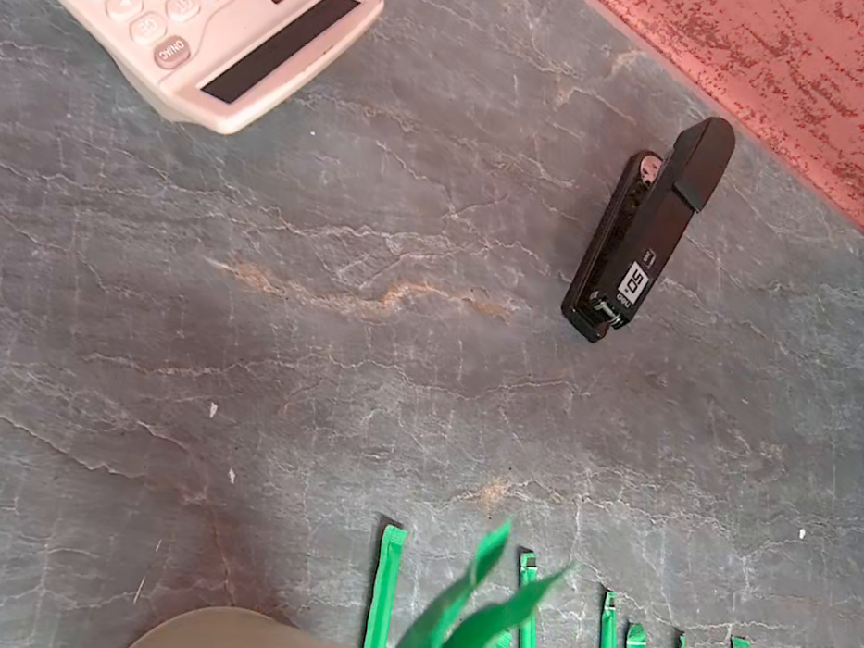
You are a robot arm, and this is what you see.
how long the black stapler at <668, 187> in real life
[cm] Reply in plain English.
Somewhere around 14.8 centimetres.
